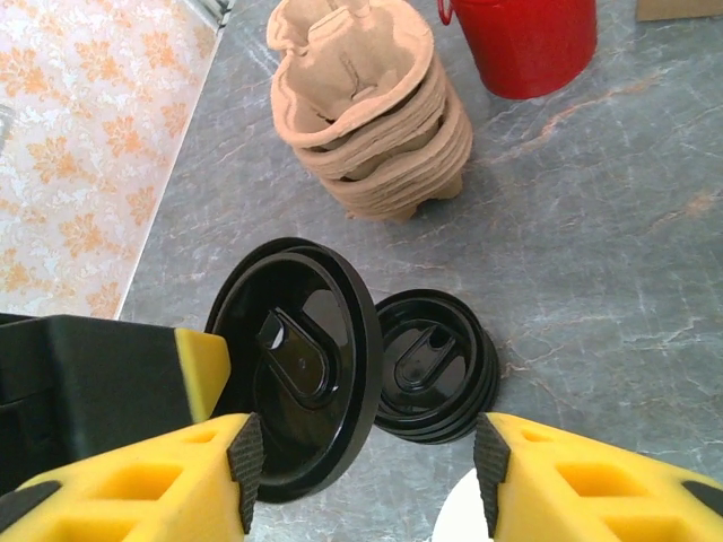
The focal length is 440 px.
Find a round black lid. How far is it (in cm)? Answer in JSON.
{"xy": [295, 313], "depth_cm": 18.0}
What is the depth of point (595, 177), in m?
0.30
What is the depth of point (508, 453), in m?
0.07
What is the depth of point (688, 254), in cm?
26.1
